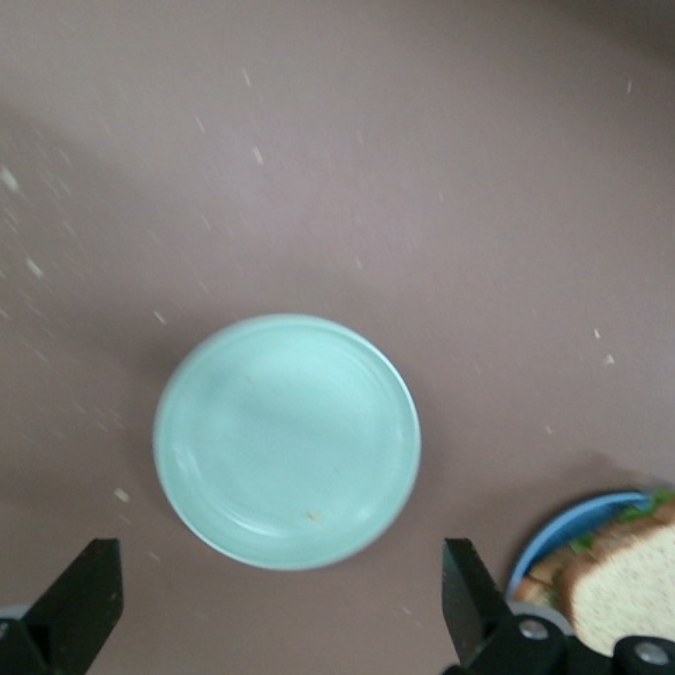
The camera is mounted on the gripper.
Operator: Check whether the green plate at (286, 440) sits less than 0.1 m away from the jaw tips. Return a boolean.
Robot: False
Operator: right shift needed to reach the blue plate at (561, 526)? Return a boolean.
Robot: True
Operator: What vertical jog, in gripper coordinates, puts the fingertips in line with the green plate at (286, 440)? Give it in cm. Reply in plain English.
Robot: The gripper's vertical error to the green plate at (286, 440), expressed in its own frame, is 3.9 cm down.
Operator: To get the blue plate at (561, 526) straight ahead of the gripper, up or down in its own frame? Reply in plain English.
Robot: For pointing at the blue plate at (561, 526), the required vertical shift in the end effector's frame is down.
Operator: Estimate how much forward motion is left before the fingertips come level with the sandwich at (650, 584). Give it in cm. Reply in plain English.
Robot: Looking down the gripper's axis, the fingertips are behind the sandwich at (650, 584) by 21.9 cm.
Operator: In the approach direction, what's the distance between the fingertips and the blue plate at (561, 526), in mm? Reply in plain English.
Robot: The remaining forward travel before the fingers are even with the blue plate at (561, 526) is 275 mm.
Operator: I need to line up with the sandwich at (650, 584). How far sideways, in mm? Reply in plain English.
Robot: The left-right offset of the sandwich at (650, 584) with respect to the end effector is 252 mm right.
